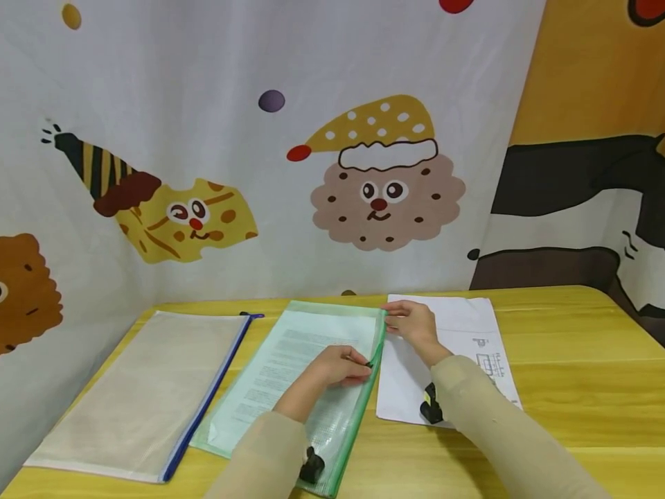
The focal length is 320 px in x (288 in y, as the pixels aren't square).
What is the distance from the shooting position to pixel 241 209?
0.590 metres

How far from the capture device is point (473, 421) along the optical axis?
37.5 centimetres

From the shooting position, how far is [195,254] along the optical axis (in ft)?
2.177

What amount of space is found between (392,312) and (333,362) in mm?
175

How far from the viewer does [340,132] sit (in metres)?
0.493

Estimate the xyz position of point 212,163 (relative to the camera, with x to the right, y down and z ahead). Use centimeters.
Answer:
(-19.7, -15.4, 53.2)

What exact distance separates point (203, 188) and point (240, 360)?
35.2 centimetres

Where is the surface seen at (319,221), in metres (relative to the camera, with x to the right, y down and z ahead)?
(-0.024, -0.058, 0.603)

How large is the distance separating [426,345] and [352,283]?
0.866ft

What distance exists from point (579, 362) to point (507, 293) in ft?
0.631

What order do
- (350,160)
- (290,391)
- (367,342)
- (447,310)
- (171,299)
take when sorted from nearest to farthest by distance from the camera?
(290,391) → (350,160) → (367,342) → (447,310) → (171,299)

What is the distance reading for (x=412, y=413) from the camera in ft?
1.597

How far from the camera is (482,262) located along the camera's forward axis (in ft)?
2.223

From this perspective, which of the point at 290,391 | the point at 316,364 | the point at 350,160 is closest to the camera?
the point at 290,391

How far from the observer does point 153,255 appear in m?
0.659

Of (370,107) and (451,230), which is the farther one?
(451,230)

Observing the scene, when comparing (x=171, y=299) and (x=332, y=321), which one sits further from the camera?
(x=171, y=299)

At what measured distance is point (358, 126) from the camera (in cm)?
48.8

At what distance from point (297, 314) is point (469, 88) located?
1.735 ft

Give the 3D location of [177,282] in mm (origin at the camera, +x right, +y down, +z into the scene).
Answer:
(-343, 81, 720)

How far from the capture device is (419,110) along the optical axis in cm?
47.5

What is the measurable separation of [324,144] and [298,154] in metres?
0.046
